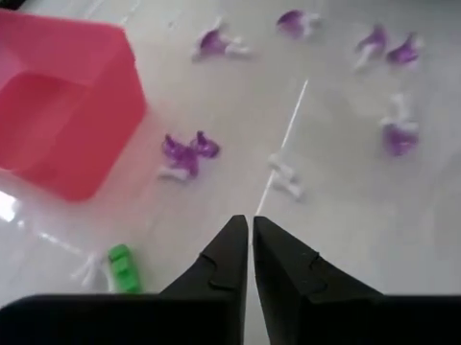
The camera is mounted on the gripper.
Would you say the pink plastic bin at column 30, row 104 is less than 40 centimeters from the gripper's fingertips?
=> yes
